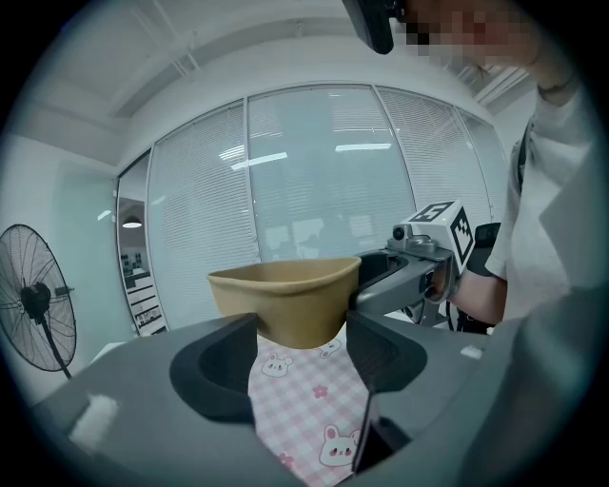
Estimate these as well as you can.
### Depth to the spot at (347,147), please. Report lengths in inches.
about 33.5 in

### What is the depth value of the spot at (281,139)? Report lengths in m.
about 0.869 m

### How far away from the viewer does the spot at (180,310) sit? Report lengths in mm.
about 952 mm

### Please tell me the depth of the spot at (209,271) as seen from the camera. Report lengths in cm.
about 91.9 cm

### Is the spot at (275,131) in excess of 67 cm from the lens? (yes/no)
yes

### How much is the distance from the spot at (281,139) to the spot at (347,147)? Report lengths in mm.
about 464 mm

